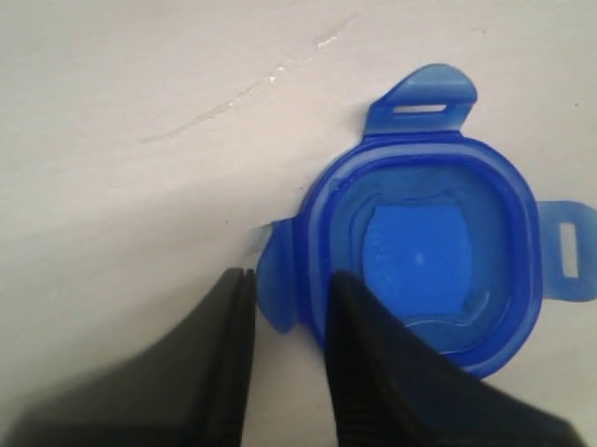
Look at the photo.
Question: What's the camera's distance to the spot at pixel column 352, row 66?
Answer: Roughly 14.7 cm.

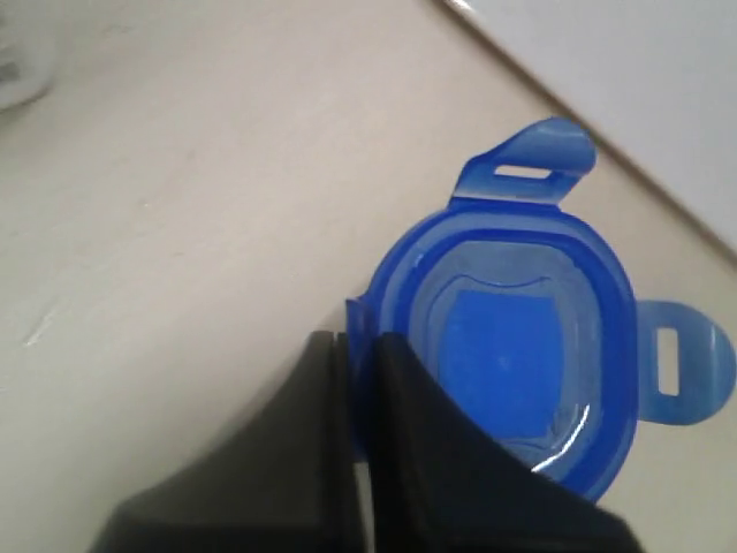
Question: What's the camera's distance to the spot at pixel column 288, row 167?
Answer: Roughly 22.6 cm.

